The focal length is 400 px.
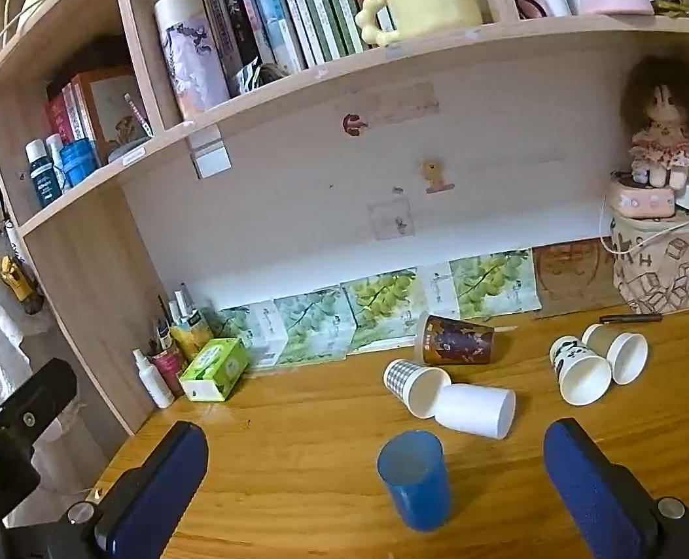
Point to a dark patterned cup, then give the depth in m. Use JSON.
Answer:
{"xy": [455, 340], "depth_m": 0.555}

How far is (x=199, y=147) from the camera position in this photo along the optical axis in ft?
2.30

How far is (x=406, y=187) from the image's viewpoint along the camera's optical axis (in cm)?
66.2

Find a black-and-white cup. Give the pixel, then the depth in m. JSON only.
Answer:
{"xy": [578, 368], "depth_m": 0.416}

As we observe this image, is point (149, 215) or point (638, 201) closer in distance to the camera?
point (638, 201)

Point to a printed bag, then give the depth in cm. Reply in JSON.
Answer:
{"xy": [671, 259], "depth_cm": 46.6}

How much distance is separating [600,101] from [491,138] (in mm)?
205

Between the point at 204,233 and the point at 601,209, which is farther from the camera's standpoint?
the point at 204,233

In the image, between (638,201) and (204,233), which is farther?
(204,233)

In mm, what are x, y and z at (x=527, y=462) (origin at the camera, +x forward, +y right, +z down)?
(383, 201, 203)

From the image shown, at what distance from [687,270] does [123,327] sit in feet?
3.33

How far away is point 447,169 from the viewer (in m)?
0.63

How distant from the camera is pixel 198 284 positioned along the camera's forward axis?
834 mm

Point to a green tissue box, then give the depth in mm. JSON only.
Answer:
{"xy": [214, 368], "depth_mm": 691}

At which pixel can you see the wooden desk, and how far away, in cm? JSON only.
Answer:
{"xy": [306, 511], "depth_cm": 42.0}

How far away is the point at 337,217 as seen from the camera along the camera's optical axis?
2.334 ft

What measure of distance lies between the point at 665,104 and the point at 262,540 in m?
0.81

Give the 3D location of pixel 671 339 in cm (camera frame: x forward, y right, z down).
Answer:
(45.0, 48.2, 8.2)

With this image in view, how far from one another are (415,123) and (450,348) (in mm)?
358

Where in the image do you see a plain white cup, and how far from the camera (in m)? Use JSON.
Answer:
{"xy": [474, 410], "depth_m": 0.430}

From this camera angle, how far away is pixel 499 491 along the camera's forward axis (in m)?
0.36

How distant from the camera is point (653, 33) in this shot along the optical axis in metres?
0.25

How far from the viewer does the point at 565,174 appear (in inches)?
23.11
